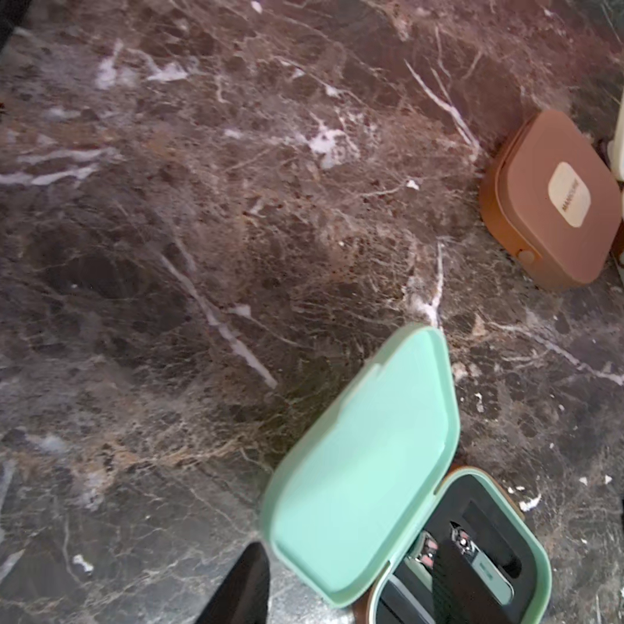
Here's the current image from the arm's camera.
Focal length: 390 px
Would a gripper starting at the left edge of the image have more or less risk of hitting the brown case at (542,199) than one at the right edge?

less

Would a person facing the camera need to reach to their right to get the brown case at (542,199)?

no

